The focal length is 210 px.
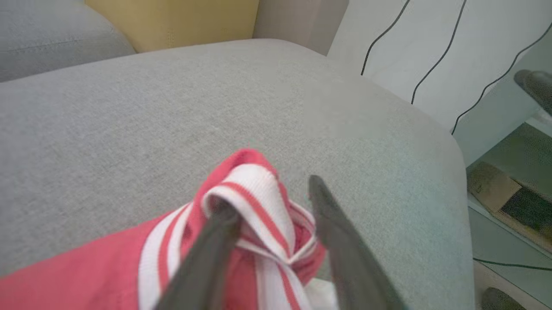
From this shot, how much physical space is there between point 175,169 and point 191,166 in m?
0.012

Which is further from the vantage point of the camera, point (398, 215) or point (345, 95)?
point (345, 95)

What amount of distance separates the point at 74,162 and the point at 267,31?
0.619 m

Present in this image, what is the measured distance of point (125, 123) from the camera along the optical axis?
17.8 cm

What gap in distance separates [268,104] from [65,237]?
0.733 feet

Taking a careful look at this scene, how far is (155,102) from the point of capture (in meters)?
0.209

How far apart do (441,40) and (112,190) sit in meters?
0.845

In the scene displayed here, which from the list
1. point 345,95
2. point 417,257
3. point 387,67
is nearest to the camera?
point 417,257

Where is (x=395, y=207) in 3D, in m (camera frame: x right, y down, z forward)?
(0.122, 0.044, 0.215)

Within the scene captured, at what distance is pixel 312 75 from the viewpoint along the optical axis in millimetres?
397

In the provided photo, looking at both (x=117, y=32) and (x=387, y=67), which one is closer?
(x=117, y=32)

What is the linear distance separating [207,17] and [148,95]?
34.9 cm

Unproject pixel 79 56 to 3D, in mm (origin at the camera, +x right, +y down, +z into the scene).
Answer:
(-341, -188, 347)

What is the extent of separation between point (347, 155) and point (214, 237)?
207 mm

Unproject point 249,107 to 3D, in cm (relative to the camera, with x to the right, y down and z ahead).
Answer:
(-3.2, -6.8, 24.9)

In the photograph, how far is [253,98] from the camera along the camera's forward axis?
268 mm

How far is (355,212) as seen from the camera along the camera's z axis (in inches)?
7.57

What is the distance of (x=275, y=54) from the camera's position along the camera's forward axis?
0.421m

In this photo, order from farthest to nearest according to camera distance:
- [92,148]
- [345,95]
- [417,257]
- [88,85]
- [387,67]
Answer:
[387,67] → [345,95] → [88,85] → [417,257] → [92,148]

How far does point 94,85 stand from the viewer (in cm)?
20.7

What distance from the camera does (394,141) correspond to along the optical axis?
0.307 m

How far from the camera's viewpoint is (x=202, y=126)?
202mm

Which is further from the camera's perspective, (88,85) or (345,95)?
(345,95)
